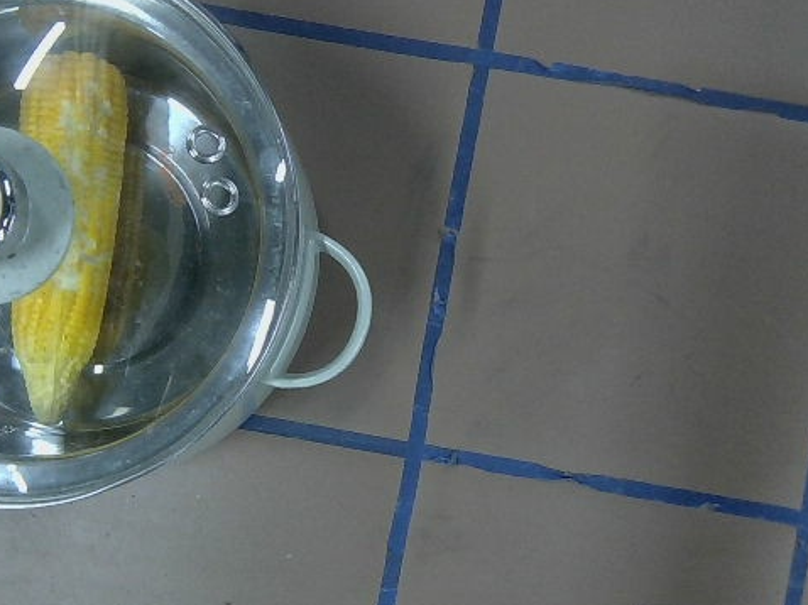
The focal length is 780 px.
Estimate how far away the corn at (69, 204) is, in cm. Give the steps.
Actual size ~ 18.2 cm
Endpoints: (61, 418), (76, 52)
Size in pixels = sqrt((76 - 61)**2 + (418 - 52)**2) = 366 px
Depth = focal length * actual size / size in pixels = 780 * 18.2 / 366 = 38.8 cm
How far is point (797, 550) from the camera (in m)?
0.464
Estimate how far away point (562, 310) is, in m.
0.467
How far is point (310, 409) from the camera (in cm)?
46.8
